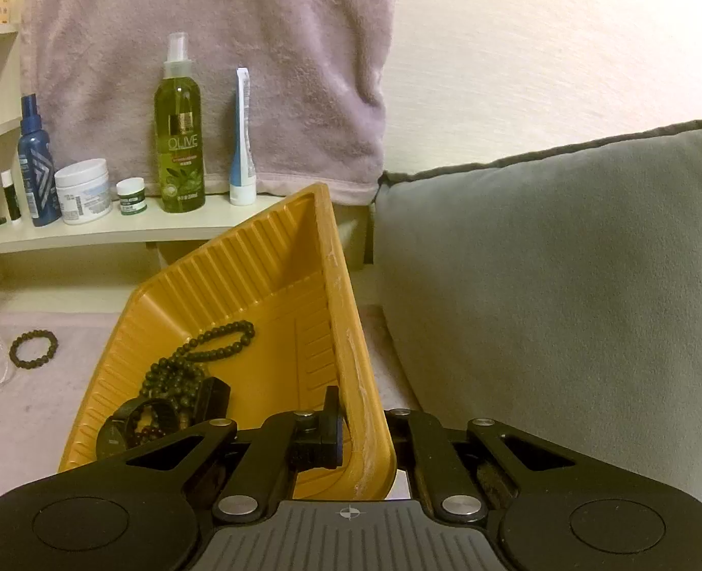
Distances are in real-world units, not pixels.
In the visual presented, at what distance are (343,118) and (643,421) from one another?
0.358m

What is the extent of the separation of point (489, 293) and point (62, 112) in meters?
0.462

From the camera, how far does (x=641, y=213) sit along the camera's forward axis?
0.516 feet

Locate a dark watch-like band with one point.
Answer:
(141, 423)

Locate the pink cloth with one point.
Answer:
[18, 410]

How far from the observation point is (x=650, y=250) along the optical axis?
0.495 feet

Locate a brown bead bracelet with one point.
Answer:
[33,351]

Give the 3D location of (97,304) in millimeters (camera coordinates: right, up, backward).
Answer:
(-297, -19, -374)

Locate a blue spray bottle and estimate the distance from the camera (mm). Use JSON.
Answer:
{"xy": [37, 169], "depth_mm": 292}

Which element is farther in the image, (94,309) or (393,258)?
(94,309)

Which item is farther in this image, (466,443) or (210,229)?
(210,229)

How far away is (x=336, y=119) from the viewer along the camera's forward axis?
0.362 metres

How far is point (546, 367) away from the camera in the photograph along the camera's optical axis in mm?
190

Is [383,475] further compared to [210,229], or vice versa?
[210,229]

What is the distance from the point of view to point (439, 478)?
6.4 centimetres

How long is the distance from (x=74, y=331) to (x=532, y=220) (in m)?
0.428

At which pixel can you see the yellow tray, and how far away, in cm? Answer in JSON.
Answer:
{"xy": [228, 277], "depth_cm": 32.2}

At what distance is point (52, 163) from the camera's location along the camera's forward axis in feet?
1.024

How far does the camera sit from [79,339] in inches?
12.42

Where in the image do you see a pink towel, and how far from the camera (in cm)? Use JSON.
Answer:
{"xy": [207, 26], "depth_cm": 29.1}

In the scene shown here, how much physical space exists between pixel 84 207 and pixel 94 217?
1.7 cm

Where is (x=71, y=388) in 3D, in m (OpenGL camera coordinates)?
(-0.250, -0.089, -0.263)

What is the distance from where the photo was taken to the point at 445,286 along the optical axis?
0.260 metres
